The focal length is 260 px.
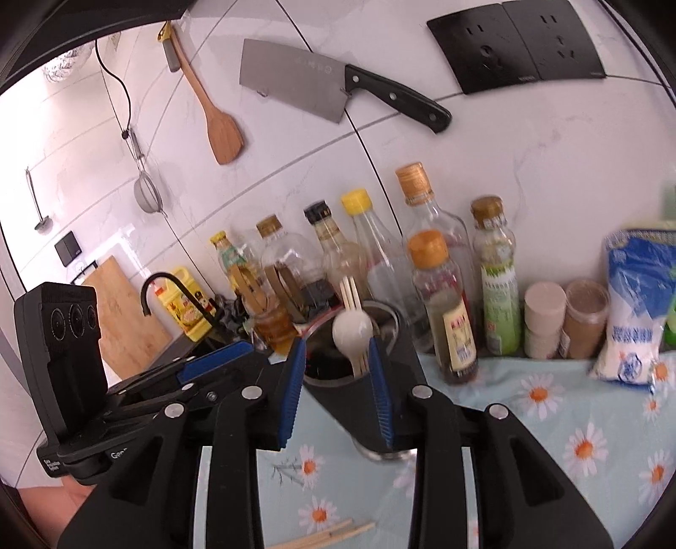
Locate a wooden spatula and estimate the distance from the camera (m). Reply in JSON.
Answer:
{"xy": [216, 123], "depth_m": 0.363}

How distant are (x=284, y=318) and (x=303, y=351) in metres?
0.377

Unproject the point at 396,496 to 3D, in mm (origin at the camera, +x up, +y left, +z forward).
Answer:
(-231, -66, 201)

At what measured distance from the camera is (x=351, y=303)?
0.840 feet

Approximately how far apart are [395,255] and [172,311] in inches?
29.87

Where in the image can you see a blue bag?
(634, 304)

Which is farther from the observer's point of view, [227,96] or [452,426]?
[227,96]

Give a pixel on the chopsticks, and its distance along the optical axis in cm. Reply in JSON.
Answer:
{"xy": [350, 292], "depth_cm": 25.7}

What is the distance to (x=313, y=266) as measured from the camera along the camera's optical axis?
0.396 metres

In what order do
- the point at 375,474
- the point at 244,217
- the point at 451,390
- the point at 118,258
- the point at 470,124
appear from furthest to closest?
the point at 118,258 > the point at 244,217 > the point at 451,390 > the point at 375,474 > the point at 470,124

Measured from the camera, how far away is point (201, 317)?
793 mm

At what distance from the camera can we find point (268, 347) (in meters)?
0.566

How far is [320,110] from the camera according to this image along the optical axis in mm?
274

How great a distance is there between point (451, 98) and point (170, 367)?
344 millimetres

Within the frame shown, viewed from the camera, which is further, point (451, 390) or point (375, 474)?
point (451, 390)

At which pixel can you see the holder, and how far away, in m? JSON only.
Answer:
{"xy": [363, 401], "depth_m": 0.187}

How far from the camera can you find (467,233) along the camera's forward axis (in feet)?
0.900

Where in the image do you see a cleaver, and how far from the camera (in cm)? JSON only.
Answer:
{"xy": [313, 78], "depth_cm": 23.9}

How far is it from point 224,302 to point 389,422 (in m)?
0.868

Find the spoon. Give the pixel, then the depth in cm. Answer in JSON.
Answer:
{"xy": [352, 332], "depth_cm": 24.4}

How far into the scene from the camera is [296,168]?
35.7cm

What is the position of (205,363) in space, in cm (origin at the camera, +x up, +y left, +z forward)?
(-5.8, 9.0, 15.8)

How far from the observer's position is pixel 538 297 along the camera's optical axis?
22.0cm
